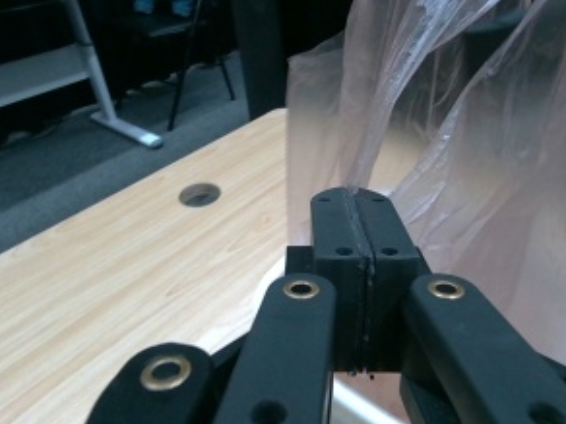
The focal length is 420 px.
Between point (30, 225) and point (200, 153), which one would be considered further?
point (30, 225)

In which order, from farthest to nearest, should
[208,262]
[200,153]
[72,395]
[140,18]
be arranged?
[140,18]
[200,153]
[208,262]
[72,395]

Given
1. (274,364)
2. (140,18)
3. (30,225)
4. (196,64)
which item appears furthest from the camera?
(196,64)

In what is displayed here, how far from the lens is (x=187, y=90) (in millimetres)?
2418

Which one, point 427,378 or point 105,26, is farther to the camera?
point 105,26

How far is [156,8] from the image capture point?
208.8cm

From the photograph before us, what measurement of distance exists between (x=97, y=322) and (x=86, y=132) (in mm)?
1930

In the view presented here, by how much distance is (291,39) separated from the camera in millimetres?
1472

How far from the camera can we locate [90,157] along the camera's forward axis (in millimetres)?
1885

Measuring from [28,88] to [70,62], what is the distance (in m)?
0.233

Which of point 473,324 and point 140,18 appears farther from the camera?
point 140,18

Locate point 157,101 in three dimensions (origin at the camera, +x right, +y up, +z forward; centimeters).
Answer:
(-66.0, 58.7, 230.0)

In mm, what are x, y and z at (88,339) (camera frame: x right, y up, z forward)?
(-161, -106, 358)

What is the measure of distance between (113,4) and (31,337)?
2.106m

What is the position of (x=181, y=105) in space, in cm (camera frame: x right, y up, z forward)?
(-53.0, 56.0, 226.5)

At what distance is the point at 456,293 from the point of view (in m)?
0.074

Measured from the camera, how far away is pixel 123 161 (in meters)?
1.855

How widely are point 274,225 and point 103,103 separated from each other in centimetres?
184.8

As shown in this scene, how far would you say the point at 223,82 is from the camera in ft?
8.202

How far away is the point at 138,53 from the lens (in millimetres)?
2261

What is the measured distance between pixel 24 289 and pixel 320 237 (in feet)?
1.330

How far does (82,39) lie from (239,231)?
1.799m

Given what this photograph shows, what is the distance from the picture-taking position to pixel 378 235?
93mm
